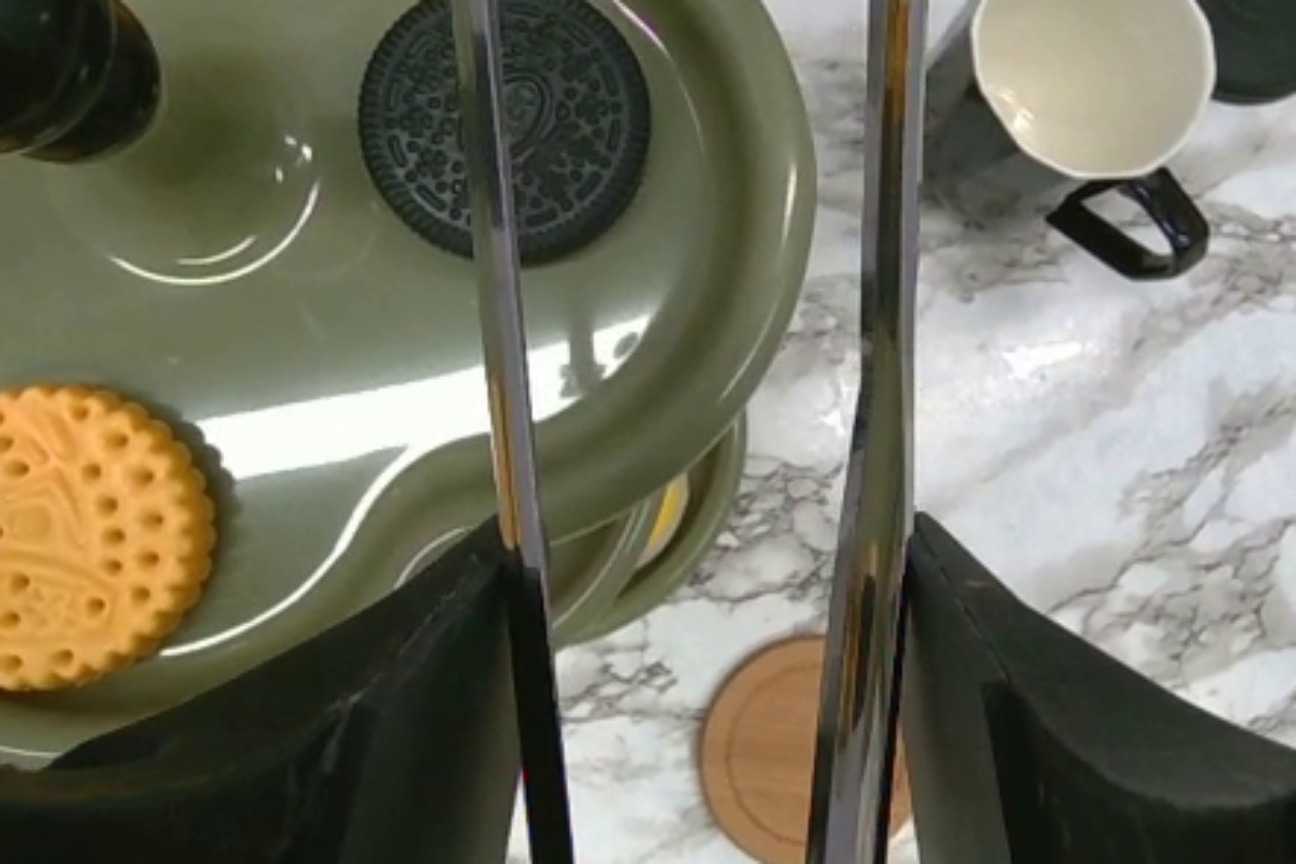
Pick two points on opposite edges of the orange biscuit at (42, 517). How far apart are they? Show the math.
Actual size ≈ 4.6 cm
Opposite edges: (42, 389), (42, 689)
Size in the image = 689 − 389 = 300 px
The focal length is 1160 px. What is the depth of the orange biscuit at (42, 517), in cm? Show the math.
Depth = focal length × actual size / size in the image = 1160 × 4.6 / 300 = 17.8 cm
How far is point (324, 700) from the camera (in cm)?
8.5
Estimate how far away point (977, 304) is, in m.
0.474
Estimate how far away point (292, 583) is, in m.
0.187
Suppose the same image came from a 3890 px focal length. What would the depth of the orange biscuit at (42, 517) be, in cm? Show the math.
Depth = focal length × actual size / size in the image = 3890 × 4.6 / 300 = 59.6 cm
